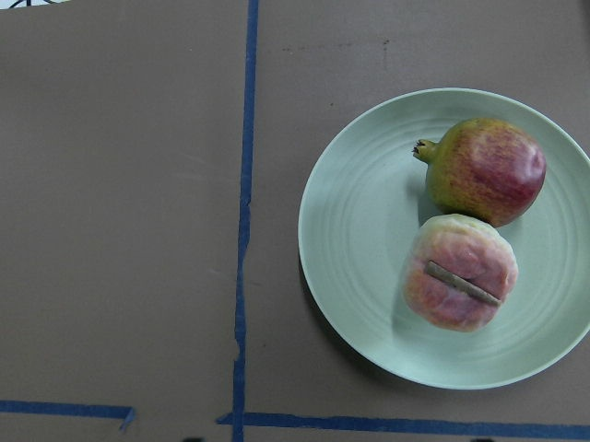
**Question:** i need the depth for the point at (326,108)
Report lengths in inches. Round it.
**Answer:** About 15 in.

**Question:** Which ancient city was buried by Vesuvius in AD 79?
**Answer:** Pompeii

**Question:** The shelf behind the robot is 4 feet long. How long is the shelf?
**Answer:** The shelf is 4 feet long.

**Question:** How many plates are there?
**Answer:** There is one plate.

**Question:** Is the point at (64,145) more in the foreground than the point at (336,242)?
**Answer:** No.

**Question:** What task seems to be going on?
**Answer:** Moving food items on or off a plate.

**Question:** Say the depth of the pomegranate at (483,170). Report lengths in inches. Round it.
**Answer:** About 11 in.

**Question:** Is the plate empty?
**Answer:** No, the plate has things on it.

